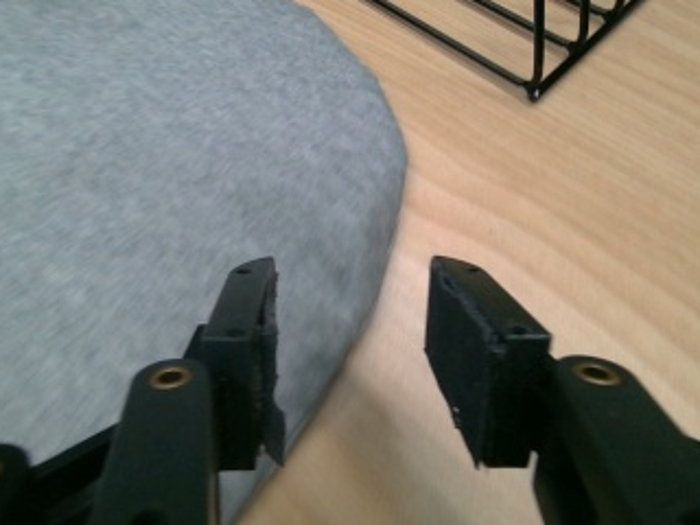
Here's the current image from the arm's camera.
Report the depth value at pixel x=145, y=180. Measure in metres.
Maybe 0.155 metres.
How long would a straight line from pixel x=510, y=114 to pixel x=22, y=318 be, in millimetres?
180 millimetres or so.
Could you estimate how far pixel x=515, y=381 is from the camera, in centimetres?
7.2 centimetres or so.
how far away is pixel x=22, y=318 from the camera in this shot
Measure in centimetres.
Close to 12.8 centimetres.
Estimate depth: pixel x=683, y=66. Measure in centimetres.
20.7 centimetres or so.
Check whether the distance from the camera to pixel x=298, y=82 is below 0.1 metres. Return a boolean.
false
